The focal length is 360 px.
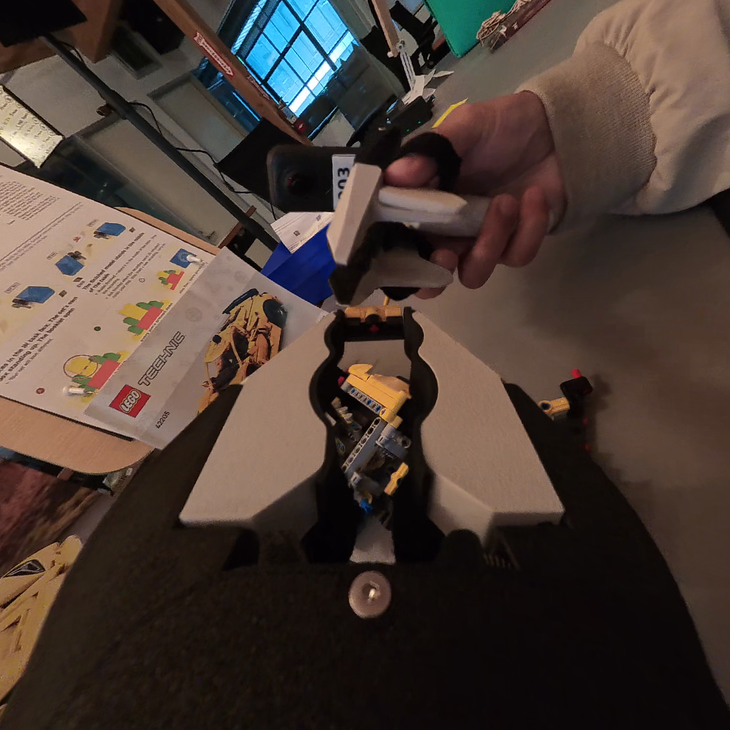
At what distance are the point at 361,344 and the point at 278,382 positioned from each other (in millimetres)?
357

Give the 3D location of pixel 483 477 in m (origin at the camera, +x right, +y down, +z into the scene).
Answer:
(0.024, 0.022, 0.071)

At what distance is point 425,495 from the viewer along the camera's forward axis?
74mm

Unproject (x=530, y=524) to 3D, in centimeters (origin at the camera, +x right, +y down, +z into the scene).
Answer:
(3.0, 2.8, 6.3)

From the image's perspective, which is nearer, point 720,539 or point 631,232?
point 720,539

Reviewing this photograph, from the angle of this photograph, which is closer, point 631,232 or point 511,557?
point 511,557

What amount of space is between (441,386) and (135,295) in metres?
0.497

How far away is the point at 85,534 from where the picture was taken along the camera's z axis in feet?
1.210

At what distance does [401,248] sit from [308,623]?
7.50 inches

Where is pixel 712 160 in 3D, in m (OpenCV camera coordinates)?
(0.198, -0.116, 0.187)

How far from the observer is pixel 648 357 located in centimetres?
19.5

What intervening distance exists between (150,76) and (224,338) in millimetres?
5981

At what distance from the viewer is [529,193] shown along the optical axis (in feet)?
0.663

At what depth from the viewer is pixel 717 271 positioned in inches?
7.60

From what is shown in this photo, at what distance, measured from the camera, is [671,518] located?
154 mm

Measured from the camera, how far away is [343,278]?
0.161 metres

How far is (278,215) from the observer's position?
15.664ft

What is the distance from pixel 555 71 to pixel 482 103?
0.176ft

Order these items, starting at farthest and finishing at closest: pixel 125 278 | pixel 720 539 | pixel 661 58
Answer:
pixel 125 278 → pixel 661 58 → pixel 720 539

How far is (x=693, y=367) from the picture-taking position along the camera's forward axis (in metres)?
0.177

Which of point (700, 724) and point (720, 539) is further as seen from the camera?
point (720, 539)

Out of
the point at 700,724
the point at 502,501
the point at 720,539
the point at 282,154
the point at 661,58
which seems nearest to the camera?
the point at 700,724

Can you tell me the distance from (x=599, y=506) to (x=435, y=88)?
1.408 metres
